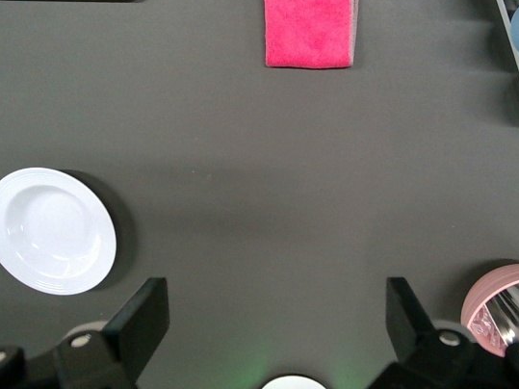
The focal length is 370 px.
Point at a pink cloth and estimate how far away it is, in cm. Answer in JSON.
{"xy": [309, 6], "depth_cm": 49.7}
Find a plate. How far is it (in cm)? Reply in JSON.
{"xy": [48, 227], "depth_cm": 62.5}
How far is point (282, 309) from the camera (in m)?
0.63
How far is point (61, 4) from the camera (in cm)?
53.9
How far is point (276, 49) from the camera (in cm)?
51.7
